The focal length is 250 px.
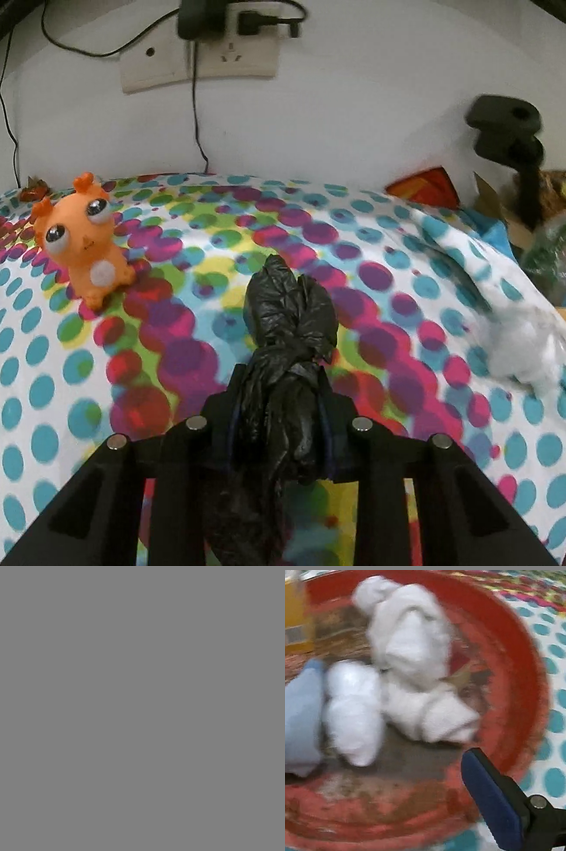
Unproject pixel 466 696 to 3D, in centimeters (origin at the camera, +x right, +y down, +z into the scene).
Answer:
(3.6, -1.1, 21.2)

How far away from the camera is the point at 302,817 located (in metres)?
0.142

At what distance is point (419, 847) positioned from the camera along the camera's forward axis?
0.356 ft

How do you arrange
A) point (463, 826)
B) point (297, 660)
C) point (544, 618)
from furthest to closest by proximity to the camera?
point (544, 618), point (297, 660), point (463, 826)

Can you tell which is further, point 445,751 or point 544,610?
point 544,610

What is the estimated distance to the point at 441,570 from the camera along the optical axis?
355 millimetres

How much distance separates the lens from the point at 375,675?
173mm

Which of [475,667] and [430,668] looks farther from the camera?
[475,667]

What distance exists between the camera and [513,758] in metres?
0.154

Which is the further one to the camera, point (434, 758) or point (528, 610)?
point (528, 610)

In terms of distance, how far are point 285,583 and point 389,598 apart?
0.095 metres

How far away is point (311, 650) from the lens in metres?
0.235

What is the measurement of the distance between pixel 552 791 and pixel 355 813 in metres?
0.147

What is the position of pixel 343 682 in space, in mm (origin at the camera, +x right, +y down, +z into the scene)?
(-57, -19, 166)

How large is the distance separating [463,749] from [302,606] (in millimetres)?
196

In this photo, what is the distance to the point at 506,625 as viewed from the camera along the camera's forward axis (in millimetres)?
237

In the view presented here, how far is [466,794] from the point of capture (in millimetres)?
162

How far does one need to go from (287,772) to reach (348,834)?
67 millimetres

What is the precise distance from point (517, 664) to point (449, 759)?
116mm

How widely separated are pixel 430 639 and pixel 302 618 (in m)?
0.135

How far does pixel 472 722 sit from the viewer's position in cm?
17.3

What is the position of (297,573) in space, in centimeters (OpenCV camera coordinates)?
(-11.8, -13.3, 18.6)

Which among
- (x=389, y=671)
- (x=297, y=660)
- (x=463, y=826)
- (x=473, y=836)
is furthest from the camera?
(x=297, y=660)
